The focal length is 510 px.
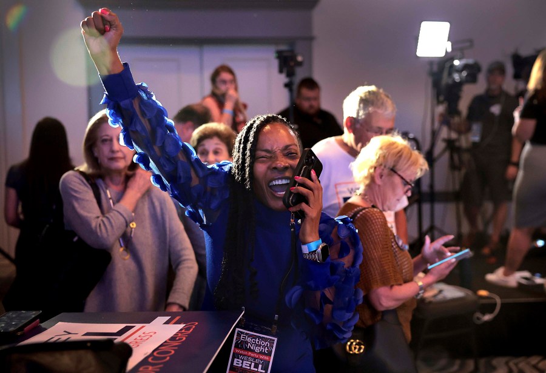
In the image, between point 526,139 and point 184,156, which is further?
point 526,139

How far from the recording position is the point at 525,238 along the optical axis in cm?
389

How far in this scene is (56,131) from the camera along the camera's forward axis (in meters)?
2.94

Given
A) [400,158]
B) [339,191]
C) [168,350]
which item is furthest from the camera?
[339,191]

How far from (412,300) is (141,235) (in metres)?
1.03

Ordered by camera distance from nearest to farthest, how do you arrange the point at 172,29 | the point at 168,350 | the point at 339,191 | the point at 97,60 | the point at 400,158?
1. the point at 168,350
2. the point at 97,60
3. the point at 400,158
4. the point at 339,191
5. the point at 172,29

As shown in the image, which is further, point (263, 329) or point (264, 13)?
point (264, 13)

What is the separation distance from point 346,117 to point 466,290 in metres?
1.38

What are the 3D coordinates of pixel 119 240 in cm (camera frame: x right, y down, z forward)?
(-57, 20, 189)

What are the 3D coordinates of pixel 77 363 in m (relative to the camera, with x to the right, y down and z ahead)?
(-0.27, 0.25, 0.71)

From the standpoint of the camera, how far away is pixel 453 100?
15.8 ft

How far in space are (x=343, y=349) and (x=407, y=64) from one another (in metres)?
4.74

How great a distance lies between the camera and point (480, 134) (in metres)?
5.42

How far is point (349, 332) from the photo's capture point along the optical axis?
124 cm

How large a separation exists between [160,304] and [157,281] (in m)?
0.09

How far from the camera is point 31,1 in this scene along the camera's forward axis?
4.38 meters

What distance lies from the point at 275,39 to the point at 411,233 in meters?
2.64

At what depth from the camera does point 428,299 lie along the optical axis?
2.84 m

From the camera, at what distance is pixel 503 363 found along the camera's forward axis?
317cm

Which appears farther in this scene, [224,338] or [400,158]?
[400,158]

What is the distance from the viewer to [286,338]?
1.22 meters

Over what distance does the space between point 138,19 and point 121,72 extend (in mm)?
3872

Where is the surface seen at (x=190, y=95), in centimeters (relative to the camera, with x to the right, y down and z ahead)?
(-85, -93, 522)
